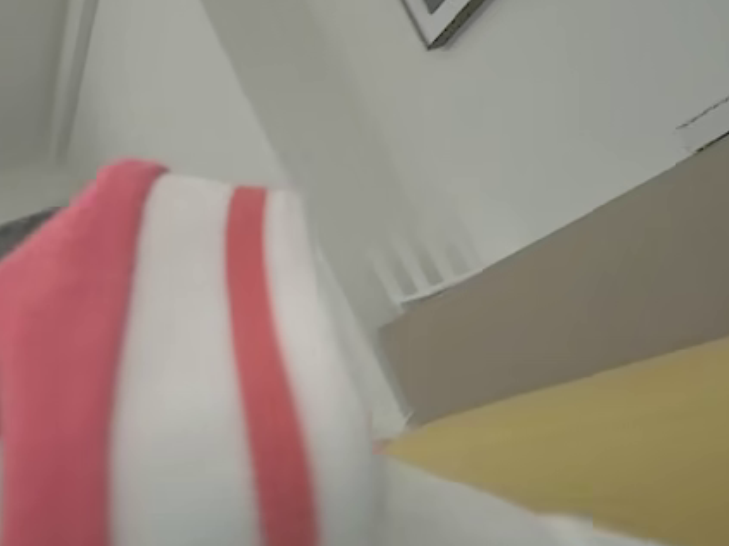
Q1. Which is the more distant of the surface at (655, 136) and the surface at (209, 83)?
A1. The surface at (209, 83)

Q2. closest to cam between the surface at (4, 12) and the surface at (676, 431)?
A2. The surface at (676, 431)

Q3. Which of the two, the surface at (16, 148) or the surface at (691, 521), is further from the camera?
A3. The surface at (16, 148)

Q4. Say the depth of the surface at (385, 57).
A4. About 2.0 metres

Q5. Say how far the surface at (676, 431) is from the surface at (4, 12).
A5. About 2.5 metres

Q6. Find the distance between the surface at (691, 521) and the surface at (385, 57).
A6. About 1.4 metres

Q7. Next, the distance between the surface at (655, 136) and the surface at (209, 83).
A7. About 1.1 metres

